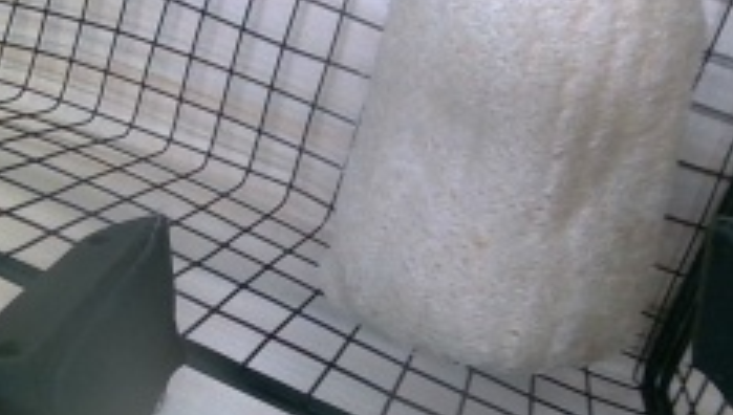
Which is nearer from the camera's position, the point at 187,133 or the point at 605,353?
the point at 605,353

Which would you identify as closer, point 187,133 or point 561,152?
point 561,152

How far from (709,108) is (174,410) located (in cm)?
17.8

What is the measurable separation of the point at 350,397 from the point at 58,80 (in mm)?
134

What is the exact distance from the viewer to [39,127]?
0.717 feet

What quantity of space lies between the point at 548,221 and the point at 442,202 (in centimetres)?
1.9

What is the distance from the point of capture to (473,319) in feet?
0.39

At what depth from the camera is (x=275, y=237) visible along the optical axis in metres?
0.20

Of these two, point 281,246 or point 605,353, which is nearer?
point 605,353

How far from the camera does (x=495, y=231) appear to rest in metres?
0.12

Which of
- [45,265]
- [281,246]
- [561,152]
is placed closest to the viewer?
[561,152]

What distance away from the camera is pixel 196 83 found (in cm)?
20.1

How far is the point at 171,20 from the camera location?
20.1cm

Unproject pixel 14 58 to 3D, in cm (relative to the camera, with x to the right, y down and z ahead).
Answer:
(-11.2, -4.8, 21.9)

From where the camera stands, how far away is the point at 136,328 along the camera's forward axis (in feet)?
0.28

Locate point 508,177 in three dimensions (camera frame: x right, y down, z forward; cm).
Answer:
(2.4, -0.5, 11.7)

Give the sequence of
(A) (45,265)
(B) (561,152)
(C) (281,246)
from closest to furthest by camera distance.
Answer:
(B) (561,152), (C) (281,246), (A) (45,265)

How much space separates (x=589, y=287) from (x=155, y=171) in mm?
138

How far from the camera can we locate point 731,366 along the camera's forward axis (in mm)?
87

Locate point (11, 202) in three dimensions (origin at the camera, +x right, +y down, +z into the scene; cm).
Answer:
(-11.7, -0.2, 22.6)

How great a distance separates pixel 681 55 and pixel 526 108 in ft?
0.10

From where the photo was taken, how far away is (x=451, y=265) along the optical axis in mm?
119

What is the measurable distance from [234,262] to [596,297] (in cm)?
11.6
